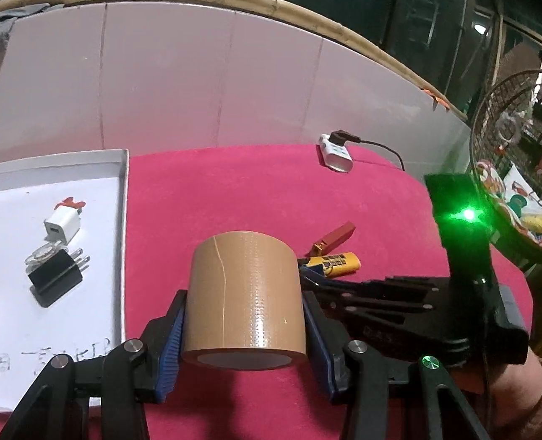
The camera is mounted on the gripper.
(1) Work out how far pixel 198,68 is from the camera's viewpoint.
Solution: It's 33.9 centimetres away.
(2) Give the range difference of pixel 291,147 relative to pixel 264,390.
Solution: 37.0 centimetres farther.
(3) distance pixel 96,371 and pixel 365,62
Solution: Around 69.3 centimetres, point to point.
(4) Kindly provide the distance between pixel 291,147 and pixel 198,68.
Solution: Roughly 24.9 centimetres in a straight line.
